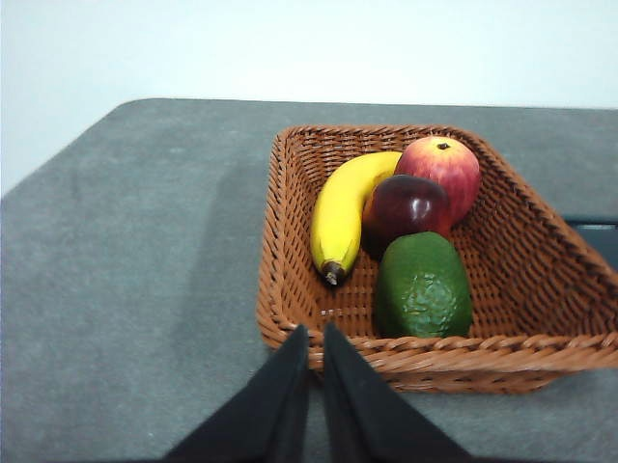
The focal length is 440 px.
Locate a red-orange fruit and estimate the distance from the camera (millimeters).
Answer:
(445, 167), 336 millimeters

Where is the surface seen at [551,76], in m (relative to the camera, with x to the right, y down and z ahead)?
(0.375, -0.248, 0.703)

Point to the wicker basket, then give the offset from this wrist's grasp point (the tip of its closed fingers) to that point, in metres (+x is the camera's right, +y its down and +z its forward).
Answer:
[289,290], offset (-0.016, 0.002, 0.115)

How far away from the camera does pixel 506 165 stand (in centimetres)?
36.3

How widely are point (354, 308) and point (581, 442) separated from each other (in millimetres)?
141

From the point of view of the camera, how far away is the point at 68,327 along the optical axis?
0.279 metres

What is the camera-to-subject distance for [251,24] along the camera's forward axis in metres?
0.655

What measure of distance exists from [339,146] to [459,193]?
5.49 inches

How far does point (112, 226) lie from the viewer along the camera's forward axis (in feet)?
1.252

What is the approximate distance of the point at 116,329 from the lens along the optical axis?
10.98 inches

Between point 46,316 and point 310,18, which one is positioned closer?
point 46,316

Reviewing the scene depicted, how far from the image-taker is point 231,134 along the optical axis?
1.903 ft

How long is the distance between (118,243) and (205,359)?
152mm

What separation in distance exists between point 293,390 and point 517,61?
2.436ft

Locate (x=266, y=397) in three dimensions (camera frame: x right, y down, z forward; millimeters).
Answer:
(-9, 32, 83)

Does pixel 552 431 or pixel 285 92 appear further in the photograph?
pixel 285 92

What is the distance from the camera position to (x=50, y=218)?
15.35 inches

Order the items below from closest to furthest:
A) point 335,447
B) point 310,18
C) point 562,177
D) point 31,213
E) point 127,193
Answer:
point 335,447
point 31,213
point 127,193
point 562,177
point 310,18

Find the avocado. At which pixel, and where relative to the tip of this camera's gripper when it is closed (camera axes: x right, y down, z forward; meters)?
(424,285), offset (0.057, -0.001, 0.113)

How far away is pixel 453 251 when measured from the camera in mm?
261

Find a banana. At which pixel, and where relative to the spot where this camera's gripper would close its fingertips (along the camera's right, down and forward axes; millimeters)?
(343,211), offset (19, -45, 198)

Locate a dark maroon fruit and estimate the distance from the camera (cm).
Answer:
(410, 203), 30.1 cm
